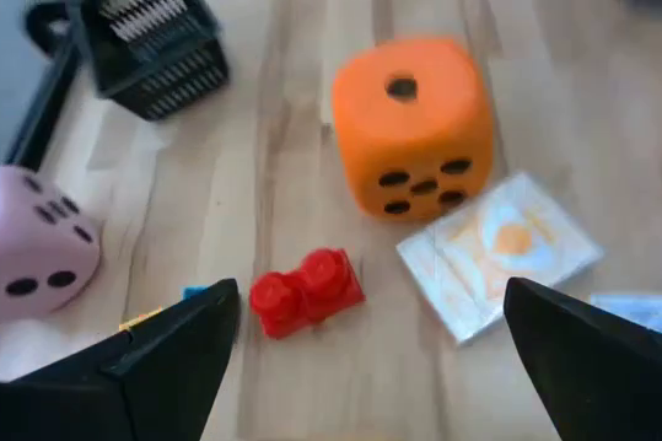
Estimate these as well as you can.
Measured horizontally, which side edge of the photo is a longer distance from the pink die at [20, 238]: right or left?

Right

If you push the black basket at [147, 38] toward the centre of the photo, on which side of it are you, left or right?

Left

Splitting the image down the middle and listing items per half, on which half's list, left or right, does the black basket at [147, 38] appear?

Left

